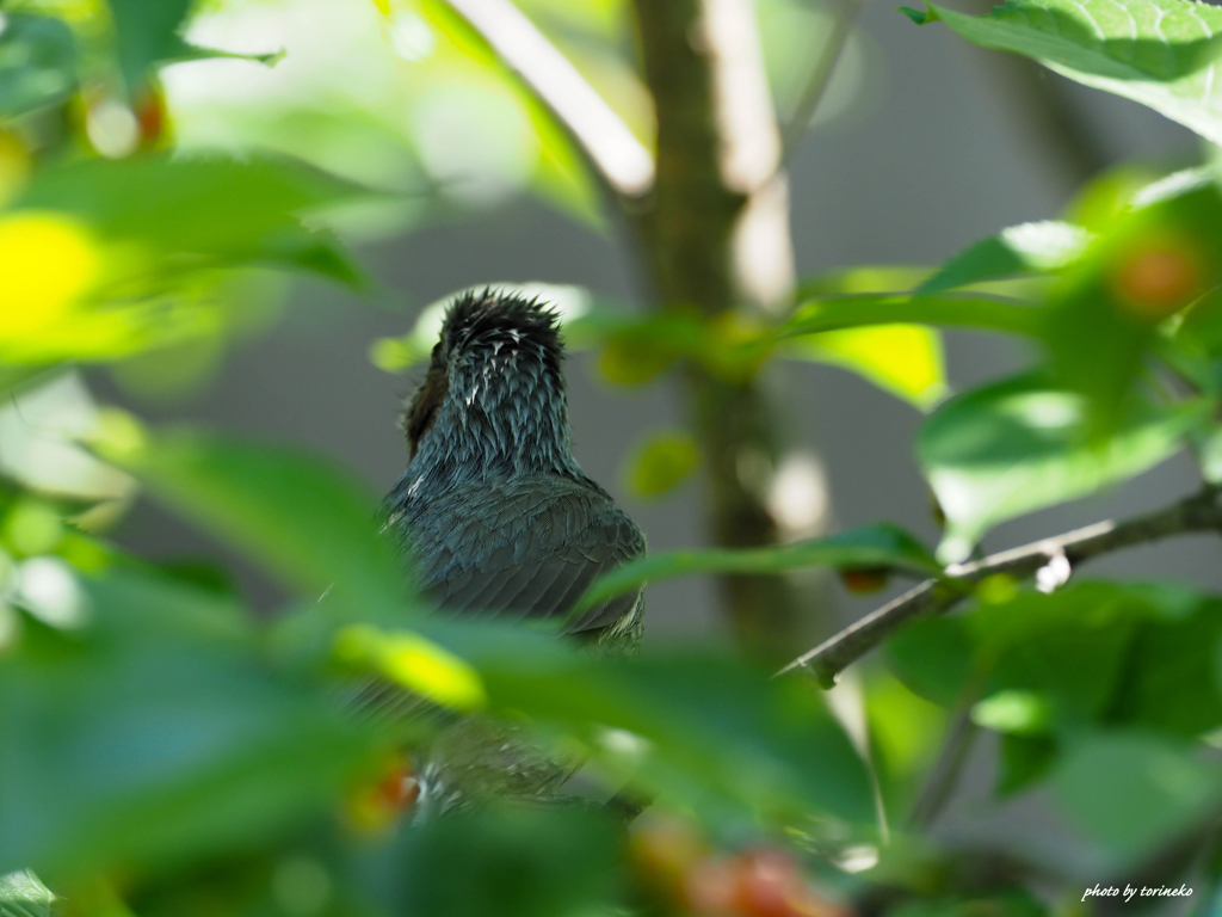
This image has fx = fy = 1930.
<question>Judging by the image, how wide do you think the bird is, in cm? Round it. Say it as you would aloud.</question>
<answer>Eight centimetres.</answer>
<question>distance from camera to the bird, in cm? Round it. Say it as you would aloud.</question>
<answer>Fifty-eight centimetres.</answer>
